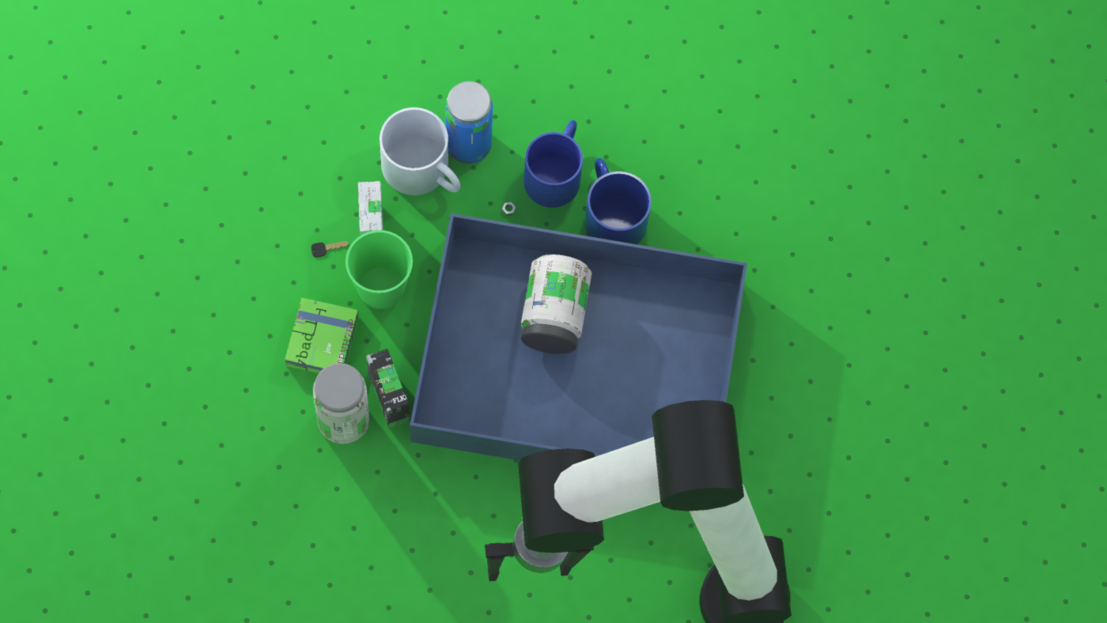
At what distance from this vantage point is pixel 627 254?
357.9 centimetres

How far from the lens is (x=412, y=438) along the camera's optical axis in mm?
3507

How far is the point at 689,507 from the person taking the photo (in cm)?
281.9

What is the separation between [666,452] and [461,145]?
3.051ft

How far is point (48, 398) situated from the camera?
3.527 meters

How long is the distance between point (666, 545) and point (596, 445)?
16.2 centimetres

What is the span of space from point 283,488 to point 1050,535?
101.0cm

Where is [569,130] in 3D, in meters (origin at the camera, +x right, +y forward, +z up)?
(0.022, 3.606, 0.244)

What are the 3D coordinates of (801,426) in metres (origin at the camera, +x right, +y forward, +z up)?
(0.330, 3.550, -0.153)

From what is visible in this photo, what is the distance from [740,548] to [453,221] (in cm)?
72.8

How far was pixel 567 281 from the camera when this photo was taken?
3.520 m

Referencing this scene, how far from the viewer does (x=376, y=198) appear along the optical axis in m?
3.543

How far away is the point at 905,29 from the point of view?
3.753 m

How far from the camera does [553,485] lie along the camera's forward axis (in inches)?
115.45

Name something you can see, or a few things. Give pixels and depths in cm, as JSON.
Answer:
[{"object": "box", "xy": [387, 388], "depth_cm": 346.8}]
